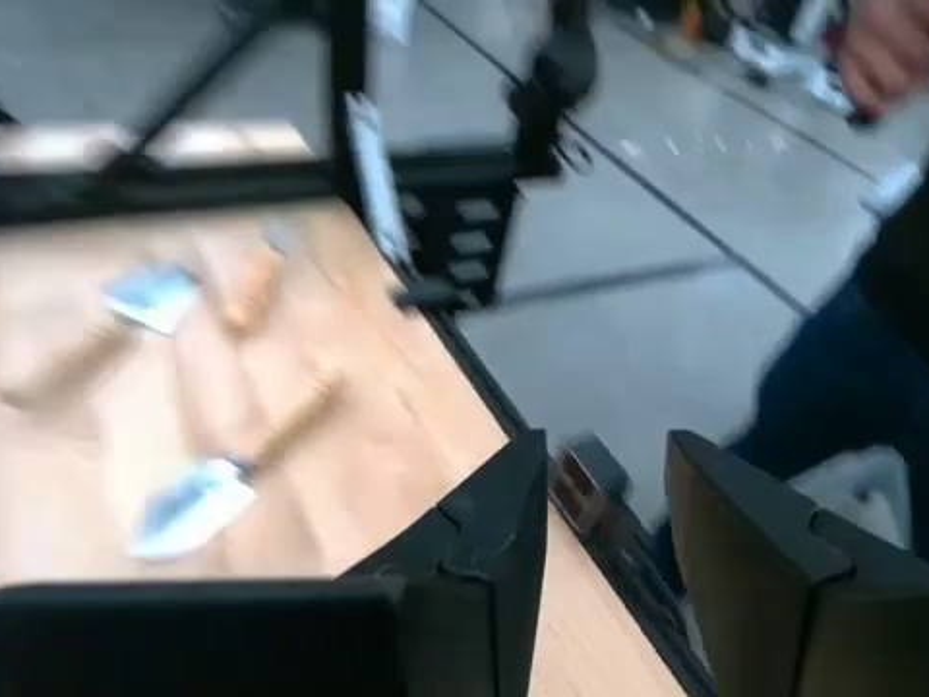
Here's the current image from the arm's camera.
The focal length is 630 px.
Operator: On which side should I place a label so it sits over the trowel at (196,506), left or right?
Robot: left
Operator: Swinging the camera right or left: which one points it more at the pale wooden handle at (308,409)?
Robot: left
